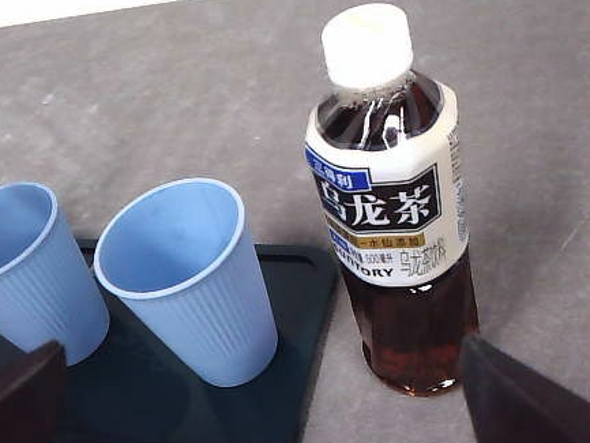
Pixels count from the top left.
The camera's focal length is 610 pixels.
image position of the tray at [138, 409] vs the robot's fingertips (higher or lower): lower
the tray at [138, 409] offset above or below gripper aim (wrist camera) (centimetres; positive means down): +17.4
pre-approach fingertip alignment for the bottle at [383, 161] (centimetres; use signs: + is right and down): [+4.3, -0.9]
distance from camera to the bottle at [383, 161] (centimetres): 22.1
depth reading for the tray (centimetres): 37.2
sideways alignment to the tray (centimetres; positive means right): -7.6
